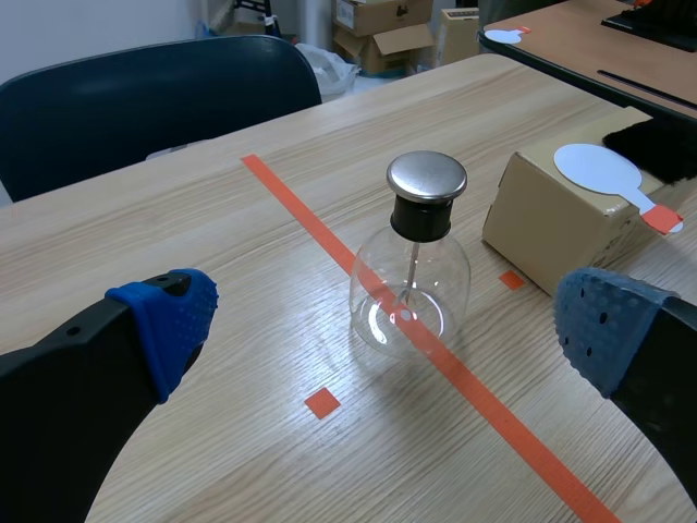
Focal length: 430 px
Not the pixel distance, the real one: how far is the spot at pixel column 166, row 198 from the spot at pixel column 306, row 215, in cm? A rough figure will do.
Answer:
approximately 16 cm
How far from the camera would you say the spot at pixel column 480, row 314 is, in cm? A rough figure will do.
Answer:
approximately 38 cm
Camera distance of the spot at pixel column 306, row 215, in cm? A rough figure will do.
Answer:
approximately 45 cm
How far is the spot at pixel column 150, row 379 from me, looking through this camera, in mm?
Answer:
approximately 88 mm
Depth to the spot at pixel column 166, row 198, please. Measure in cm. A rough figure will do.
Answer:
approximately 46 cm
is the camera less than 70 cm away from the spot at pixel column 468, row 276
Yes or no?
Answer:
yes
